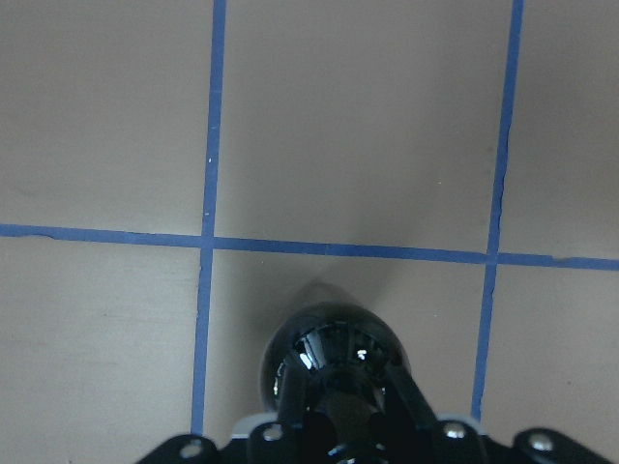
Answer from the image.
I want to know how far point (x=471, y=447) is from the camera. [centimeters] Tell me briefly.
From where the picture was taken, point (x=471, y=447) is about 10.7 centimeters away.

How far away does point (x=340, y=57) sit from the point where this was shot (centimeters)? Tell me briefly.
Point (x=340, y=57) sits 36.3 centimeters from the camera.

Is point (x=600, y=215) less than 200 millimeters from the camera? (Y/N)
N.

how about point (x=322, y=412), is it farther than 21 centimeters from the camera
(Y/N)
N.

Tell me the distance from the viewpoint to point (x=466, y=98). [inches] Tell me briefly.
In this image, the depth of point (x=466, y=98) is roughly 14.7 inches.

